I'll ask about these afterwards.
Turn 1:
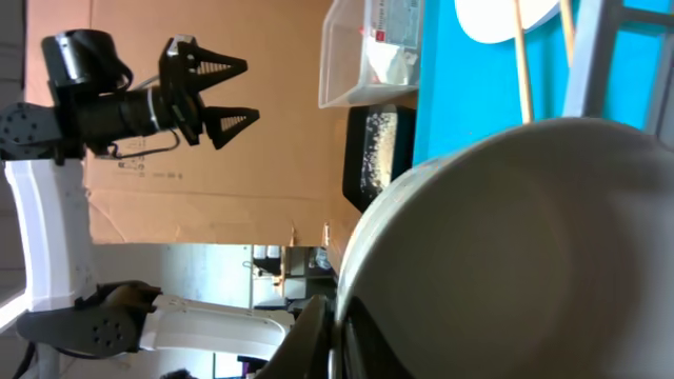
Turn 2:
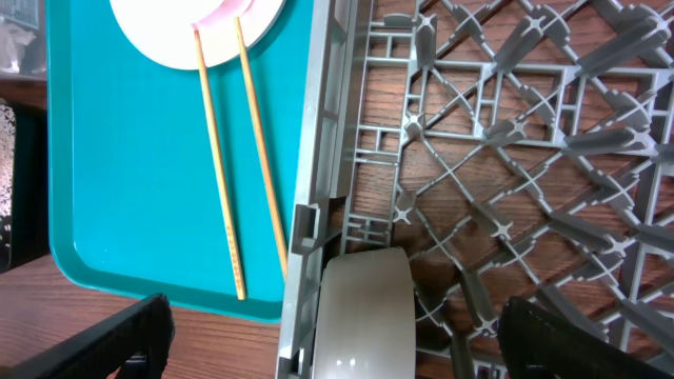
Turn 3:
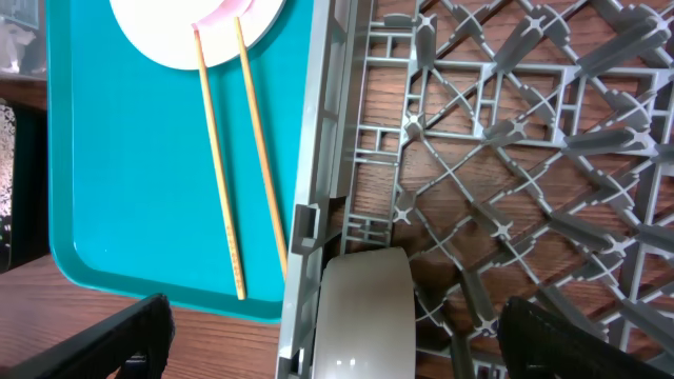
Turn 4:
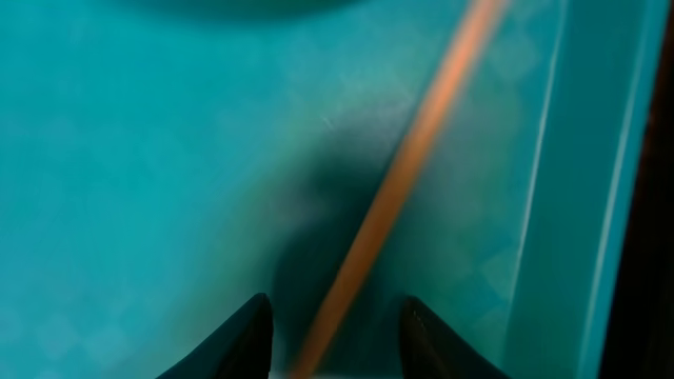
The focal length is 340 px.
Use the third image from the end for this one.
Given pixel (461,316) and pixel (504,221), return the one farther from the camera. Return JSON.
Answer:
{"answer": "pixel (461,316)"}
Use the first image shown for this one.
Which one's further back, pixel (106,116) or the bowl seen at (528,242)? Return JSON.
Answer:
{"answer": "pixel (106,116)"}
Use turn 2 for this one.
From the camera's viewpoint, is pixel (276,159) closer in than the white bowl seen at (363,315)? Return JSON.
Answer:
{"answer": false}
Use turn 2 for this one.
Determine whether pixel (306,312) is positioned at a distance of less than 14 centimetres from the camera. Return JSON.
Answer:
{"answer": false}
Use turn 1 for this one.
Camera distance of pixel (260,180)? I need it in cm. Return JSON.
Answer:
{"answer_cm": 100.4}
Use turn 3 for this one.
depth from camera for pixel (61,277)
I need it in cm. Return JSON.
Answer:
{"answer_cm": 38.9}
